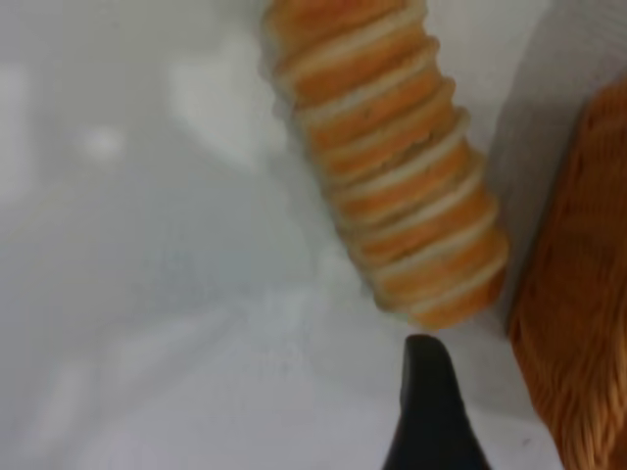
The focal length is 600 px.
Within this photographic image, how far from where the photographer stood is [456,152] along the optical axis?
7.80 inches

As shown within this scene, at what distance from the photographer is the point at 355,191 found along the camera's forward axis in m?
0.195

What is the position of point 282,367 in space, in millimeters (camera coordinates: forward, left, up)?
(234, 15, -49)

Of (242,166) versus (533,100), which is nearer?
(242,166)

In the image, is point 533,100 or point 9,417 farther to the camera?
point 533,100

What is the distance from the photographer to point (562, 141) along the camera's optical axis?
0.263m

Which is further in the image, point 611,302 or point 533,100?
point 533,100

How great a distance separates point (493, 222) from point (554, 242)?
0.163ft

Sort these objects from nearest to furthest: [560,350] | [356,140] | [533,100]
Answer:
1. [356,140]
2. [560,350]
3. [533,100]

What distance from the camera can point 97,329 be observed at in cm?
20.7

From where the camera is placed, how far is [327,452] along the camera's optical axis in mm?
247

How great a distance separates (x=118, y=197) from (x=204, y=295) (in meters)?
0.046

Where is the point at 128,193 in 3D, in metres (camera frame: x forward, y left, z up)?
(0.204, 0.065, 0.016)

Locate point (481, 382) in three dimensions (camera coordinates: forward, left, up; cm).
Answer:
(26.9, -7.2, -6.3)

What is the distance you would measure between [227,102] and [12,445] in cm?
13.8

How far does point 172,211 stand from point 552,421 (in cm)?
14.9

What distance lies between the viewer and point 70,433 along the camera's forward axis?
21.0 cm

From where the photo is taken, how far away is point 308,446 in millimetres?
244

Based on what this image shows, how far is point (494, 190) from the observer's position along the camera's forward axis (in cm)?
25.5

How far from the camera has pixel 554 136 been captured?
0.261 meters

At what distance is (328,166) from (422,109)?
3.5 centimetres

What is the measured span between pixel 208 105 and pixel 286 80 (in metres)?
0.036

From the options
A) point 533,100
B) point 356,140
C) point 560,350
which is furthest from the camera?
point 533,100
